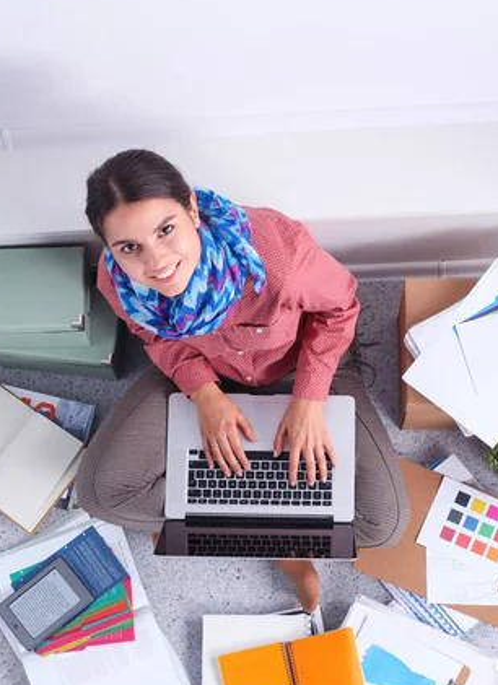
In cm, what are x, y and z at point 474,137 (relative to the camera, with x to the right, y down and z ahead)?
(37, -33, 137)

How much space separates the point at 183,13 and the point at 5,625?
3.84 feet

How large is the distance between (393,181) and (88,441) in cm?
79

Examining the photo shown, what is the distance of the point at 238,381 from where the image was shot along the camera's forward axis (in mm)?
1506

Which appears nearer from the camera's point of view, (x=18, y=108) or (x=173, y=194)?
(x=173, y=194)

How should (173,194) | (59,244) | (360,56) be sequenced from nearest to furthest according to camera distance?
(173,194), (360,56), (59,244)

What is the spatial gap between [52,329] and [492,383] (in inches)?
29.6

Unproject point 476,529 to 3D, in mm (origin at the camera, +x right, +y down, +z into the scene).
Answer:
(437, 360, 1575)

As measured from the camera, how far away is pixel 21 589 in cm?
159

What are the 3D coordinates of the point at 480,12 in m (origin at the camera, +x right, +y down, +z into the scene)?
(0.31, -0.43, 1.12)

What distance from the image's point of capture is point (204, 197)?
110cm

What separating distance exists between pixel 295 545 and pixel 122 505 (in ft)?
1.03

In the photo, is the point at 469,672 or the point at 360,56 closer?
the point at 360,56

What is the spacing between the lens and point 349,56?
3.94 feet

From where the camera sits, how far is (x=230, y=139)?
138 cm

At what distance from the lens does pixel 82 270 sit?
1440 millimetres

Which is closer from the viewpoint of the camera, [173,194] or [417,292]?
[173,194]

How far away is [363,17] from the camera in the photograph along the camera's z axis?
1.12 meters

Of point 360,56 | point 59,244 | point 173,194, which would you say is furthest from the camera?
point 59,244

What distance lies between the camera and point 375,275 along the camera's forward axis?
1.73 meters

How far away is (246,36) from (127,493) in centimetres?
77

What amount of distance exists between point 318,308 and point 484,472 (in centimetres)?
58

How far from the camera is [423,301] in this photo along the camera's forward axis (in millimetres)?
1482
